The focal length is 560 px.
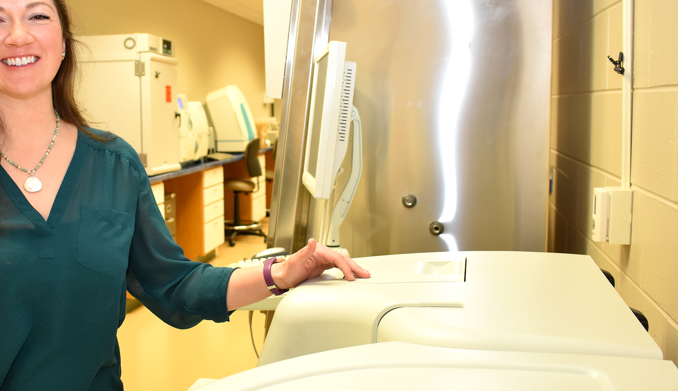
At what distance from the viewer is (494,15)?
1.65 metres

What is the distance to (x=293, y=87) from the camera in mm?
1828

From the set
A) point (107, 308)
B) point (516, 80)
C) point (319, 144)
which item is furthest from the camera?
point (516, 80)

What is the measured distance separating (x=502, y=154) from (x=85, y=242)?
119 cm

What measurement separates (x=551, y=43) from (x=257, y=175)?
13.7ft

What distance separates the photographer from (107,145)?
107cm

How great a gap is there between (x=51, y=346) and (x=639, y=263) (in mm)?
1125

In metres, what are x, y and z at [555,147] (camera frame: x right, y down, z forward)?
(0.79, -0.18, 2.10)

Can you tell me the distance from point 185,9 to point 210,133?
2.16 m

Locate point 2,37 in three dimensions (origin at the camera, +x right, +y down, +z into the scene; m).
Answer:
(-0.59, -0.28, 0.94)

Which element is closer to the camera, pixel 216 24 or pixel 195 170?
pixel 195 170

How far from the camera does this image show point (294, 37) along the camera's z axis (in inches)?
72.2

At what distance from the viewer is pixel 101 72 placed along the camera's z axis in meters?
3.64

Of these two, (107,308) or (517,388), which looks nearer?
(517,388)

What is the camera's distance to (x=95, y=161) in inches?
41.0

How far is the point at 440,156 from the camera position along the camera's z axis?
1.72 metres

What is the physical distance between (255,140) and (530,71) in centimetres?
397

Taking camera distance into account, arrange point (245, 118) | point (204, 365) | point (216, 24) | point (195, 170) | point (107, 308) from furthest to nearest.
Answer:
point (216, 24) → point (245, 118) → point (195, 170) → point (204, 365) → point (107, 308)

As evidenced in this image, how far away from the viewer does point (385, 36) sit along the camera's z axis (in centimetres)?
174

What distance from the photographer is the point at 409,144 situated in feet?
5.74

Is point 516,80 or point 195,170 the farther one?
point 195,170

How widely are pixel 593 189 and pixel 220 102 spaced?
4.47 metres

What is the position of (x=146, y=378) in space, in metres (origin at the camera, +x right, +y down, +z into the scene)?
(-0.94, 0.89, 2.65)
